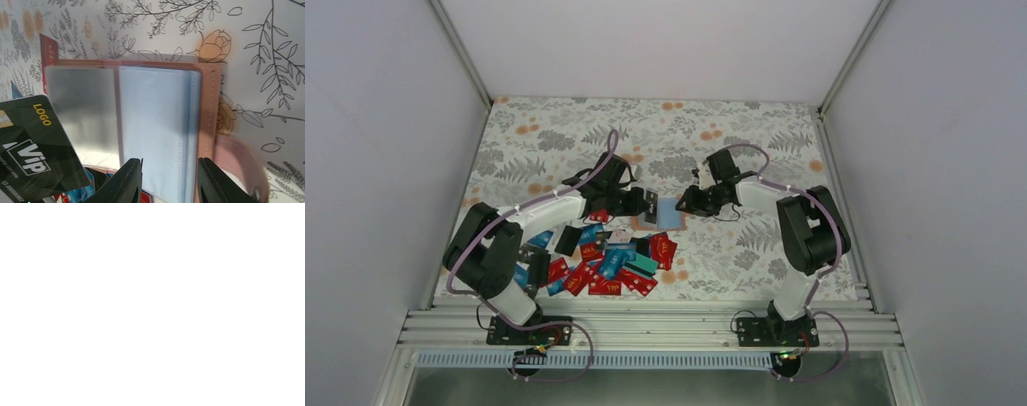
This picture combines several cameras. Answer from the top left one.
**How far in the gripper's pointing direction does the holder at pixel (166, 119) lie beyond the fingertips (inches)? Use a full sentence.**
Along the gripper's pointing direction, the holder at pixel (166, 119) lies ahead of the fingertips by 1.2 in.

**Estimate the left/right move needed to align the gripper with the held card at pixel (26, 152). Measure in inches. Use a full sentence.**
The lateral shift required before the jaws line up with the held card at pixel (26, 152) is 3.6 in left.

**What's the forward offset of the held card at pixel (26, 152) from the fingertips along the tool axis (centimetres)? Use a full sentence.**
Along the gripper's pointing direction, the held card at pixel (26, 152) lies ahead of the fingertips by 1.5 cm.

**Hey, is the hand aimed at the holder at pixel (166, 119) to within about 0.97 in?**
Yes.

